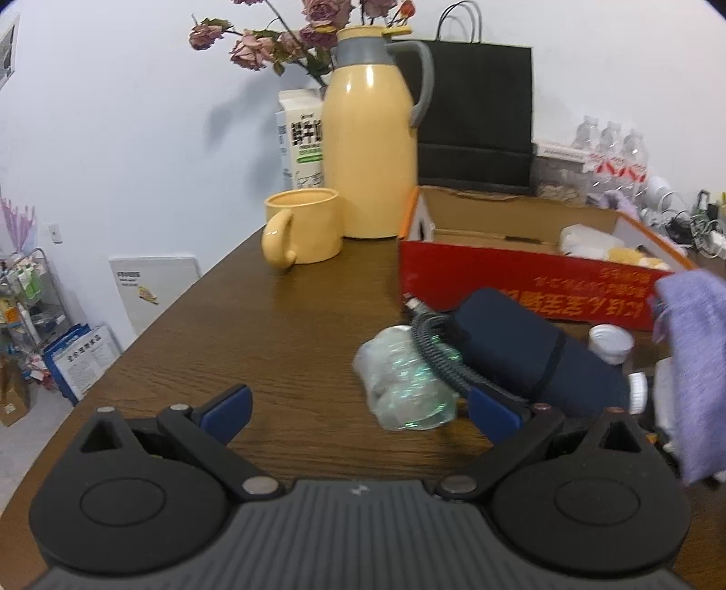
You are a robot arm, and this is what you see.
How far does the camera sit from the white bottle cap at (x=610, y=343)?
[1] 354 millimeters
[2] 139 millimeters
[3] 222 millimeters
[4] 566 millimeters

3

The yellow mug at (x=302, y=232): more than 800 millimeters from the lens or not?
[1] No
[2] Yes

1

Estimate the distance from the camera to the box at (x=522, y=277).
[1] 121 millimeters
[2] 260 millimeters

2

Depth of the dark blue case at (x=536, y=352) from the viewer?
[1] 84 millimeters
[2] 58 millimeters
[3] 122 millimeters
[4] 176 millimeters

4

